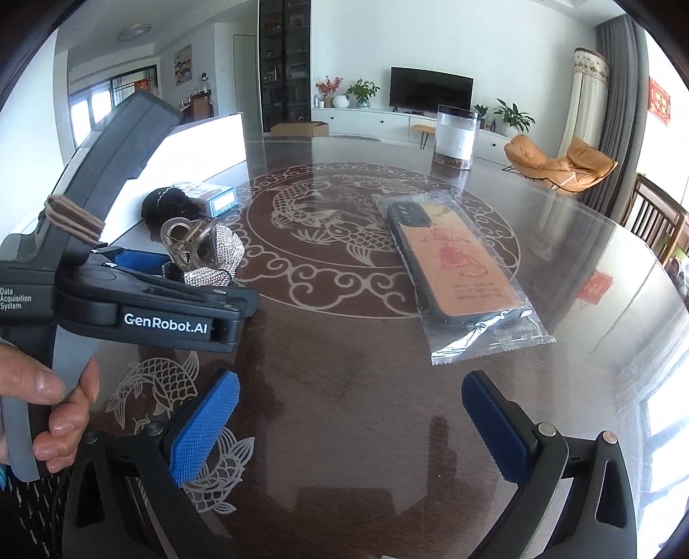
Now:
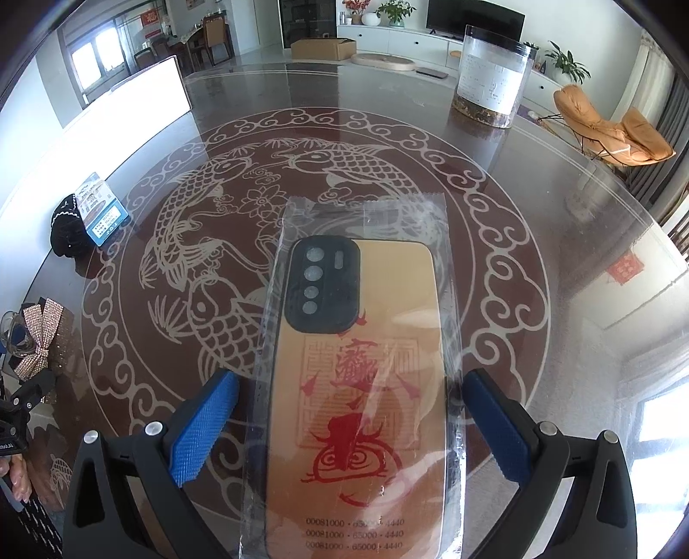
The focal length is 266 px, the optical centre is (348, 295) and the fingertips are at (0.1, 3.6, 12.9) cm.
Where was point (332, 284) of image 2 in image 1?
[414, 214]
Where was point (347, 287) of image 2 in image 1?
[422, 216]
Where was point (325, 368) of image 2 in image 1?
[428, 235]
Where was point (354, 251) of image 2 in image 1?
[419, 206]
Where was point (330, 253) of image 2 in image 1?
[408, 207]
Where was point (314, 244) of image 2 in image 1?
[400, 204]
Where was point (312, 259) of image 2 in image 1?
[401, 208]
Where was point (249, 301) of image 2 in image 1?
[368, 228]
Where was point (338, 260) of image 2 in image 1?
[413, 209]
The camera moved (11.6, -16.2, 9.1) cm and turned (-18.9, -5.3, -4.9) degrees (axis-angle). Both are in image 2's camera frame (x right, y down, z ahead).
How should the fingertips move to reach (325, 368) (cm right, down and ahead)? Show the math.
In image 1: (428, 235)
Lens distortion: small
With the camera's turn undone = (428, 235) rotated by (18.9, 5.3, 4.9) degrees = (480, 137)
Parallax in y = 137 - 368 = -231 px
Pixels from centre = 137 - 295 = -158 px
Depth = (focal length * move down - pixels from centre * move ahead) / parallax = (266 * (-16.2) - (-158) * 9.1) / (-231) = (-4309.2 - (-1437.8)) / (-231) = -2871.4 / (-231) = 12.4 cm
Right of the camera = (x - centre x) * depth / focal length = (325 - 348) * 12.4 / 266 = -1.1 cm
Down from the camera = (y - centre y) * depth / focal length = (368 - 295) * 12.4 / 266 = 3.4 cm
Offset = (right, down, depth) - fingertips = (-1.1, 3.4, 12.4) - (0.1, 3.6, 12.9) = (-1.2, -0.2, -0.5) cm
Between the fingers? yes
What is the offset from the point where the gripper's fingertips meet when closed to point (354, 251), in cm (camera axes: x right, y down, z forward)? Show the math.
In image 1: (419, 206)
Lens distortion: too large to triangulate
Depth ≈ 14.7 cm
Right of the camera = (x - centre x) * depth / focal length = (354 - 348) * 14.7 / 266 = 0.3 cm
Down from the camera = (y - centre y) * depth / focal length = (251 - 295) * 14.7 / 266 = -2.4 cm
Offset = (right, down, depth) - fingertips = (0.3, -2.4, 14.7) - (0.1, 3.6, 12.9) = (0.2, -6.0, 1.8) cm
Between the fingers? no
